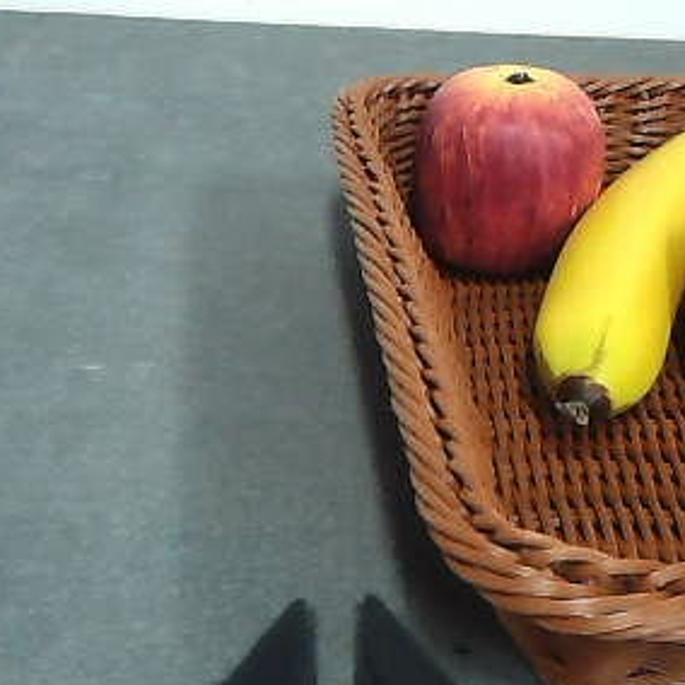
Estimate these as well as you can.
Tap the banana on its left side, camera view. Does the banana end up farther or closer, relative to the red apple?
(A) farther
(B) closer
(A)
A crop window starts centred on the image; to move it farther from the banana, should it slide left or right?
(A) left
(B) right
(A)
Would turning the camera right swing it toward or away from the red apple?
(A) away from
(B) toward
(B)
